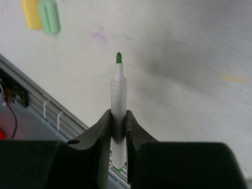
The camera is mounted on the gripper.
- Estimate how far from the lens the white pen at (118, 92) is. Roughly is fine.
- That's 13 cm.
